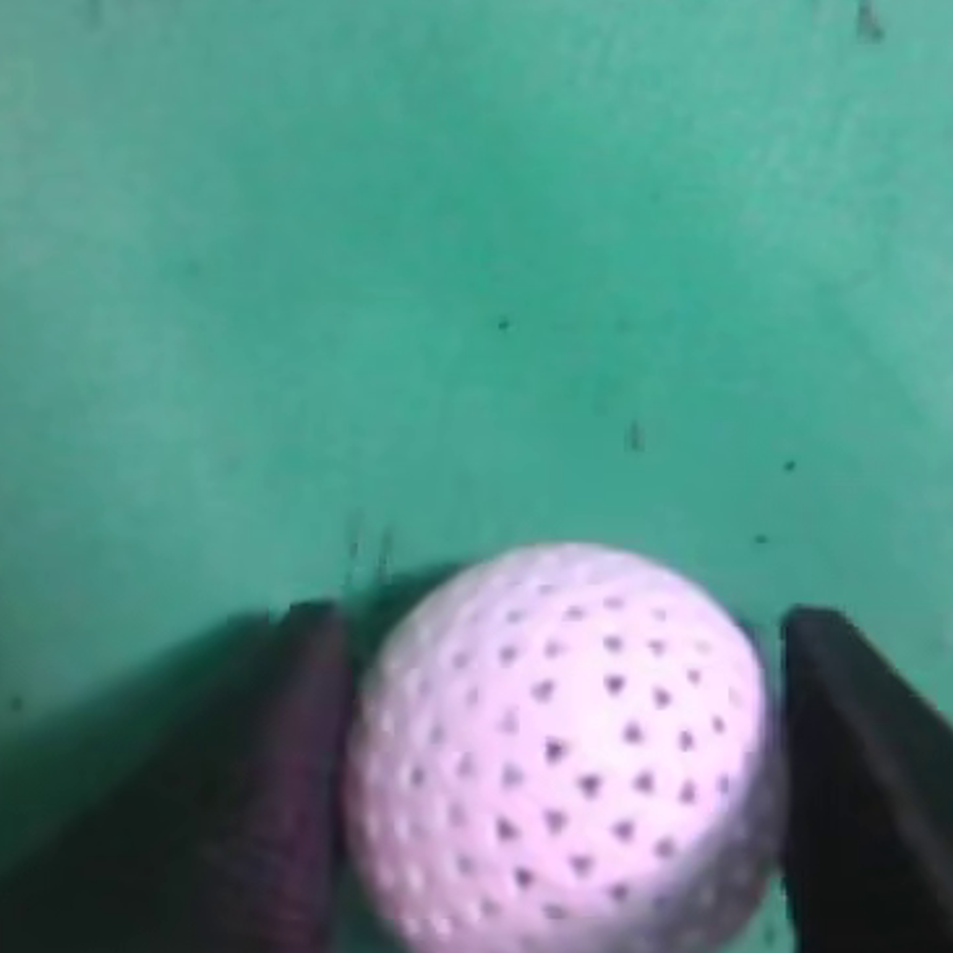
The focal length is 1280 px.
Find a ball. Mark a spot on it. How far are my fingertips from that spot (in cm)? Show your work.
Where the fingertips would meet: pixel (554, 597), depth ≈ 12.1 cm
Ball: pixel (562, 771), depth ≈ 9.8 cm
Forward = object depth - fingertip depth = 9.8 - 12.1 = -2.3 cm
Right of the fingertips ≈ 0.1 cm
Down from the fingertips ≈ 0.8 cm
Straight-line distance = √(forward² + right² + down²) = √((-2.3)² + 0.1² + 0.8²) = 2.4 cm
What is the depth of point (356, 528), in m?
0.13
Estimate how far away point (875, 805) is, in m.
0.09
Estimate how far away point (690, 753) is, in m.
0.10
